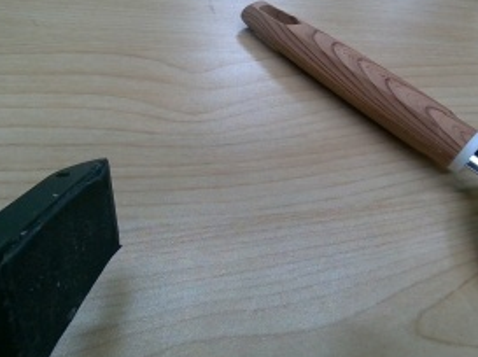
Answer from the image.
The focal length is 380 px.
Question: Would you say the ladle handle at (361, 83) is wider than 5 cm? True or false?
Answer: false

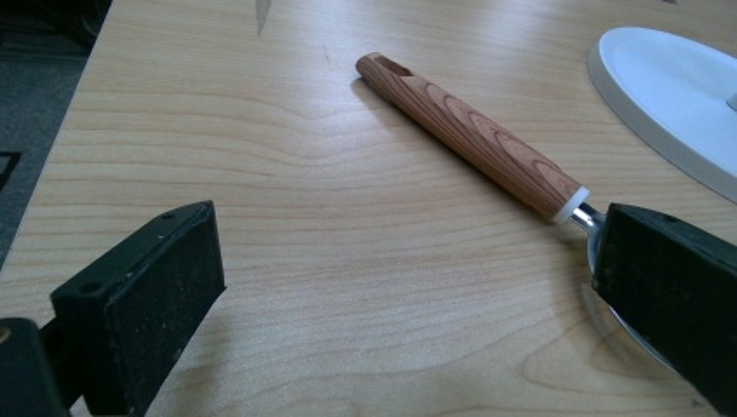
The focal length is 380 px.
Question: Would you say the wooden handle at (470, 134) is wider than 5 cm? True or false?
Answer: false

